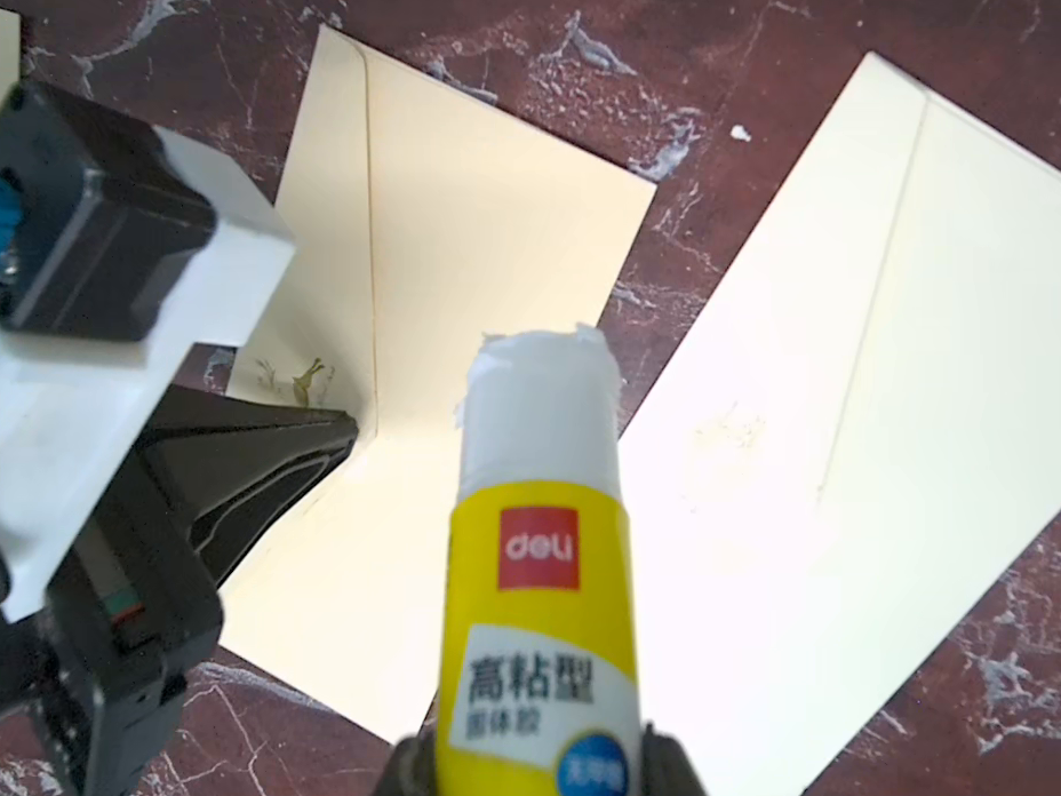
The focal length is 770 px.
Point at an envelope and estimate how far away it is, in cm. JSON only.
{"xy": [462, 224], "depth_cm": 23.9}
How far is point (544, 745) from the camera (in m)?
0.081
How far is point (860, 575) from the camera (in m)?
0.234
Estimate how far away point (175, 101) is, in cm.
25.4
